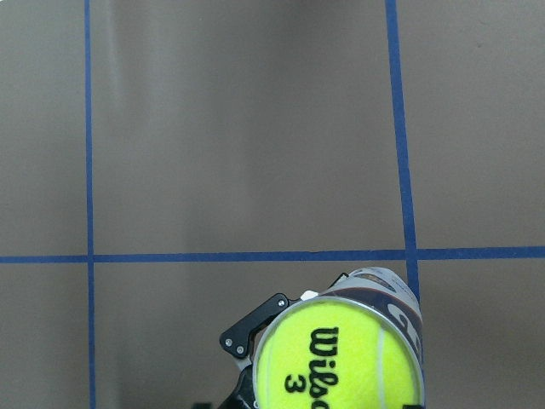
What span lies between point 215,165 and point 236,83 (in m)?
0.097

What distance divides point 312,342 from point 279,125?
0.327 m

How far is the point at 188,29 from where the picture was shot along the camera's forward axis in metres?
0.476

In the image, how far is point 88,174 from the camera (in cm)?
52.6

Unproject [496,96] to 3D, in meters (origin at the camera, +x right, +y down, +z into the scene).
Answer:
(0.199, -0.095, 0.350)

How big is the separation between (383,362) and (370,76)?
12.91 inches

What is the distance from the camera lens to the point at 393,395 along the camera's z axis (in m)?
0.119

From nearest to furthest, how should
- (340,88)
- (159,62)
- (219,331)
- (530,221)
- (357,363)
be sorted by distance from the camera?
(357,363)
(530,221)
(340,88)
(219,331)
(159,62)

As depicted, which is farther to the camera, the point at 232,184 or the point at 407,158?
the point at 232,184

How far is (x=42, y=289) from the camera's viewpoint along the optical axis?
54.9cm

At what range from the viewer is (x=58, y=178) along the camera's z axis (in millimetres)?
546

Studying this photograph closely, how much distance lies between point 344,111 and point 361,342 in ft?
1.022

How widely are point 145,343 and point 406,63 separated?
1.412 ft

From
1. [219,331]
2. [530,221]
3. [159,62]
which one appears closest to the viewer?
[530,221]

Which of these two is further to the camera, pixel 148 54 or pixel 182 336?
pixel 148 54

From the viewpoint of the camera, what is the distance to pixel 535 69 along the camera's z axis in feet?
1.112

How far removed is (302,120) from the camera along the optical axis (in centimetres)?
41.7

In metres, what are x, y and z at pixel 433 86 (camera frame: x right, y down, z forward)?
(0.151, -0.110, 0.370)

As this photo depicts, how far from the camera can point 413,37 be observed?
1.241 ft

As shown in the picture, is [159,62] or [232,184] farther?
[159,62]

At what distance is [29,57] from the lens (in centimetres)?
57.9

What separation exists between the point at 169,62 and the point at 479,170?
369 mm

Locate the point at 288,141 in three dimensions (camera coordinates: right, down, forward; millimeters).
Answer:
(17, -67, 422)
